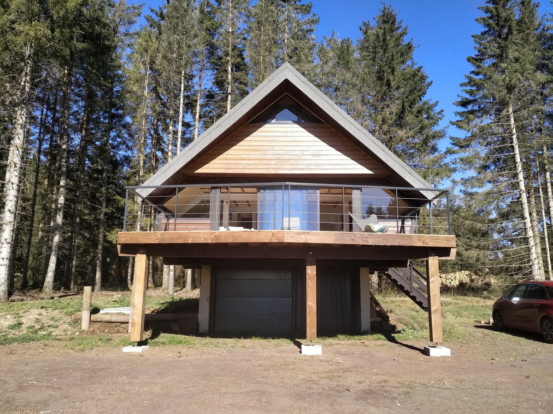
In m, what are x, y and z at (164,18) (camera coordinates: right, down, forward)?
(-8.49, -14.31, 28.23)

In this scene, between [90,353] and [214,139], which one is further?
[214,139]

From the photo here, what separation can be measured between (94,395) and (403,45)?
2738cm

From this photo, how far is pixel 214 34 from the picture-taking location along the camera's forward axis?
27.7 metres

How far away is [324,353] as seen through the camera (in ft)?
29.2

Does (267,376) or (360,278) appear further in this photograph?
(360,278)

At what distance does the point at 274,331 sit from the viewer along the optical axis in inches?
491

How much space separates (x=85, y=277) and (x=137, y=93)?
1851 centimetres

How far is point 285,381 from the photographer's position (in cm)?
643

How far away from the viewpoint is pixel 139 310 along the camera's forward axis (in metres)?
9.08

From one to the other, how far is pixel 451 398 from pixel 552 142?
2426cm

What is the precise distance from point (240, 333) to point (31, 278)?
2973 cm

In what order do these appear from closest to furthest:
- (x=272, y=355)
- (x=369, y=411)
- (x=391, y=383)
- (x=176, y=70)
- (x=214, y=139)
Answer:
(x=369, y=411)
(x=391, y=383)
(x=272, y=355)
(x=214, y=139)
(x=176, y=70)

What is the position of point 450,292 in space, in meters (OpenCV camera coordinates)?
(13.27, 6.54, 28.55)

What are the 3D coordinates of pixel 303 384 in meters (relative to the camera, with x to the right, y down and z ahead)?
(0.45, 2.97, 6.25)

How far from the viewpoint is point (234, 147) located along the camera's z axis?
494 inches

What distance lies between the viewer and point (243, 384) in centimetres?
619

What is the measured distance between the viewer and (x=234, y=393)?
567cm

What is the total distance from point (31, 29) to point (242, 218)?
39.0 ft

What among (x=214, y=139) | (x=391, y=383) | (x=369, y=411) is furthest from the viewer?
(x=214, y=139)

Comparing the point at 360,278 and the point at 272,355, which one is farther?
the point at 360,278

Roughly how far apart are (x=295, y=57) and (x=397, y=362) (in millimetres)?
24357

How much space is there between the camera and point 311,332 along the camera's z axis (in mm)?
8812
